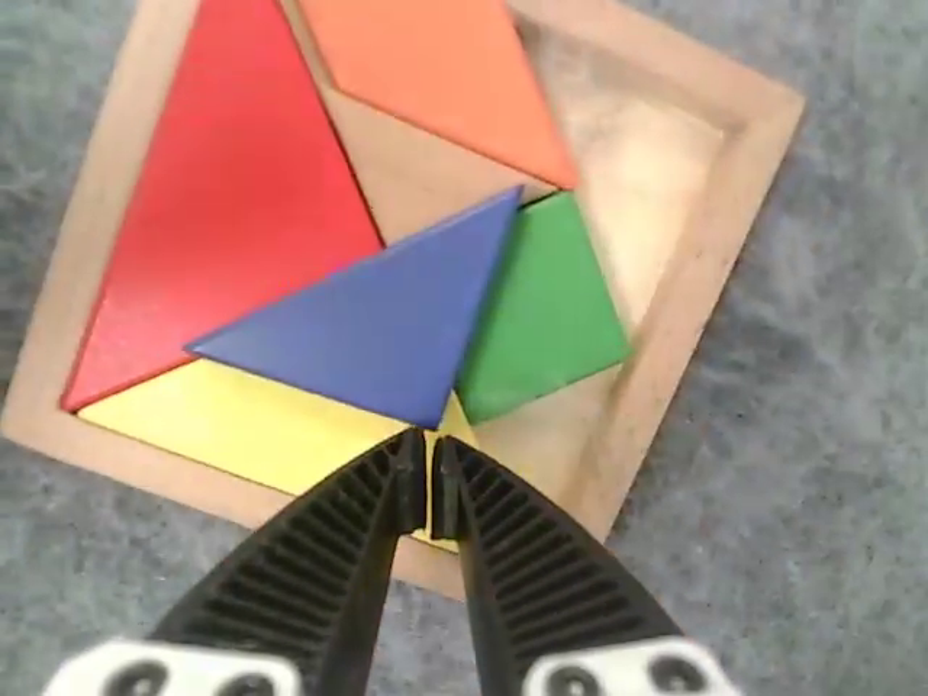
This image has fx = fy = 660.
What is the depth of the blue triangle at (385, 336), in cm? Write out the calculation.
Real span ≈ 3.6 cm
Edge pixels: (352, 265), (429, 429)
Span in the image = √((429 - 352)² + (429 - 265)²) = 181 px
Depth = focal length · real span / span in the image = 660 · 3.6 / 181 = 13.1 cm
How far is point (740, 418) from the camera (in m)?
0.150
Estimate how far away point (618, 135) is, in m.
0.136
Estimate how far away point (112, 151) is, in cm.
12.7
